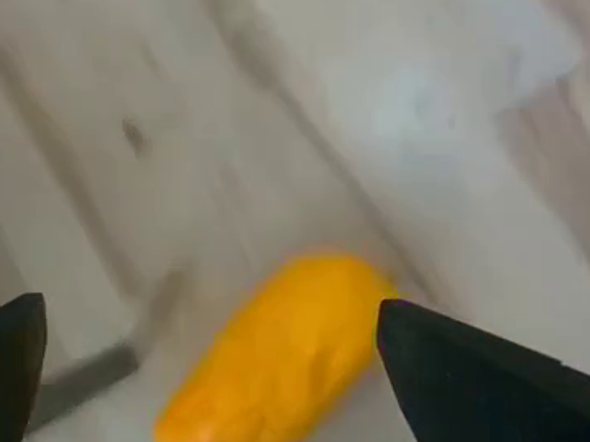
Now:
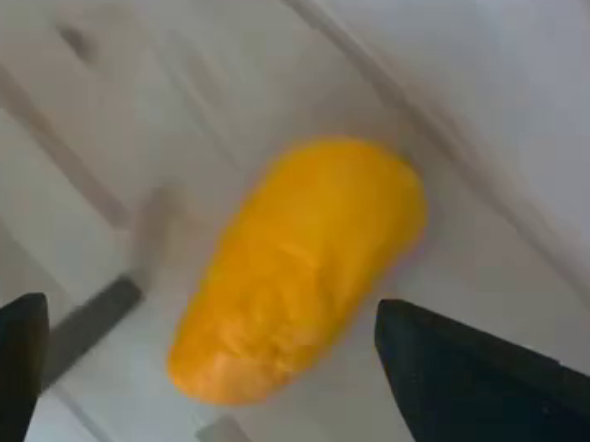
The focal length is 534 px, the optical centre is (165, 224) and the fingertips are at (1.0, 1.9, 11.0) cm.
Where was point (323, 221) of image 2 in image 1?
[318, 319]
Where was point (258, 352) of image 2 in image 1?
[246, 424]
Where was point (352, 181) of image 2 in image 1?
[348, 287]
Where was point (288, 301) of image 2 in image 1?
[281, 382]
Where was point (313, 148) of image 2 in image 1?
[315, 258]
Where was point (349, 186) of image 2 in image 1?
[345, 291]
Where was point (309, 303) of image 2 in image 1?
[300, 385]
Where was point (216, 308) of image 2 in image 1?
[214, 379]
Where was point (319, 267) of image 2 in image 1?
[313, 353]
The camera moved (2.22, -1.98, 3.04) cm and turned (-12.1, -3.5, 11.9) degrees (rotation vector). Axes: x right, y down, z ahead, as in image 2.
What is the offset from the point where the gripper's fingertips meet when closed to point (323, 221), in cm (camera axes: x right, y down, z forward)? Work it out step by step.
Same point in image 1: (318, 319)
Lens distortion: small
With the camera's turn undone = (318, 319) rotated by (12.1, 3.5, -11.9) degrees = (357, 169)
Disparity in y = 169 - 221 = -52 px
Pixels from centre = 169 - 224 = -55 px
Depth = (focal length * move down - pixels from centre * move ahead) / disparity = (534 * (-1.98) - (-55) * 3.04) / (-52) = (-1057.32 - (-167.2)) / (-52) = -890.12 / (-52) = 17.1 cm
Right of the camera = (x - centre x) * depth / focal length = (323 - 165) * 17.1 / 534 = 5.1 cm
Down from the camera = (y - centre y) * depth / focal length = (221 - 224) * 17.1 / 534 = -0.1 cm
Offset = (right, down, depth) - fingertips = (5.1, -0.1, 17.1) - (1.0, 1.9, 11.0) = (4.1, -2.0, 6.1) cm
Between the fingers? no
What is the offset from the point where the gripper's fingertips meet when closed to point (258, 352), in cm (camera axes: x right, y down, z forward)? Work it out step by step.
Same point in image 1: (246, 424)
Lens distortion: small
With the camera's turn undone = (246, 424) rotated by (12.1, 3.5, -11.9) degrees = (301, 283)
Disparity in y = 283 - 352 = -69 px
Pixels from centre = 283 - 224 = 59 px
Depth = (focal length * move down - pixels from centre * move ahead) / disparity = (534 * (-1.98) - 59 * 3.04) / (-69) = (-1057.32 - 179.36) / (-69) = -1236.68 / (-69) = 17.9 cm
Right of the camera = (x - centre x) * depth / focal length = (258 - 165) * 17.9 / 534 = 3.1 cm
Down from the camera = (y - centre y) * depth / focal length = (352 - 224) * 17.9 / 534 = 4.3 cm
Offset = (right, down, depth) - fingertips = (3.1, 4.3, 17.9) - (1.0, 1.9, 11.0) = (2.1, 2.4, 6.9) cm
Between the fingers? no
